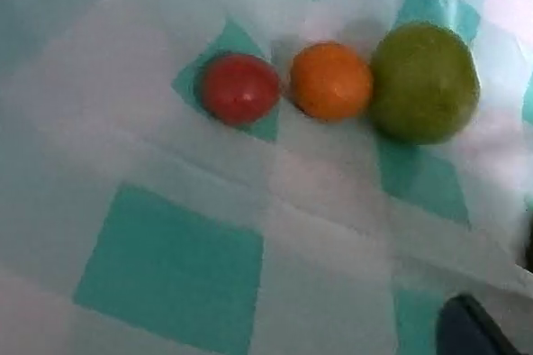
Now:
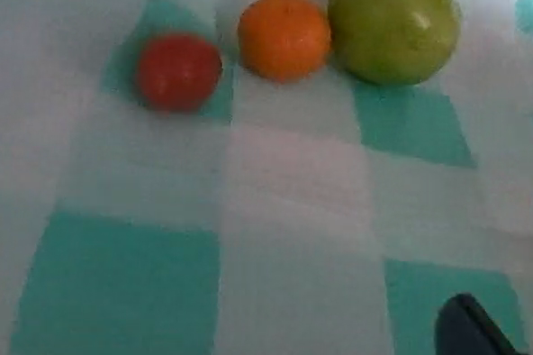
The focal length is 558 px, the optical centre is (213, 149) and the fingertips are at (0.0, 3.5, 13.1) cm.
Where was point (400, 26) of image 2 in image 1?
[434, 89]
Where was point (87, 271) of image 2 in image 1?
[148, 247]
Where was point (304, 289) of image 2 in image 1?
[329, 295]
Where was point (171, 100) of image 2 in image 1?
[231, 114]
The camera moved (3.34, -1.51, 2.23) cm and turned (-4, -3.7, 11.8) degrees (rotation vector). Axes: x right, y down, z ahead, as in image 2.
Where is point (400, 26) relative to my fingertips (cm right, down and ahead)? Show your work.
Same point in image 1: (434, 89)
Lens distortion: significant, but it mostly cancels in the depth
Without the rotation = (434, 89) rotated by (4, 3.7, -11.8) degrees = (458, -3)
Shift in x = 458 − 400 = 58 px
Pixels from centre = 458 − 213 = 245 px
Depth = (focal length × move right − pixels from centre × move ahead) ÷ shift = (558 × 3.34 − 245 × 2.23) ÷ 58 = (1863.72 − 546.35) ÷ 58 = 1317.37 ÷ 58 = 22.7 cm
Right of the camera ≈ 8.0 cm
Down from the camera ≈ -5.3 cm
Offset = (right, down, depth) − fingertips = (8.0, -5.3, 22.7) − (0.0, 3.5, 13.1) = (8.0, -8.8, 9.6) cm
Would closing now pinch that exact spot? no
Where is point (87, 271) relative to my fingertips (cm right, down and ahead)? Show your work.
Same point in image 1: (148, 247)
Lens distortion: small
Without the rotation = (148, 247) rotated by (4, 3.7, -11.8) degrees = (202, 215)
Shift in x = 202 − 87 = 115 px
Pixels from centre = 202 − 213 = -11 px
Depth = (focal length × move right − pixels from centre × move ahead) ÷ shift = (558 × 3.34 − (-11) × 2.23) ÷ 115 = (1863.72 − (-24.53)) ÷ 115 = 1888.25 ÷ 115 = 16.4 cm
Right of the camera ≈ -3.8 cm
Down from the camera ≈ 3.7 cm
Offset = (right, down, depth) − fingertips = (-3.8, 3.7, 16.4) − (0.0, 3.5, 13.1) = (-3.8, 0.2, 3.3) cm
Would closing now pinch that exact spot? no
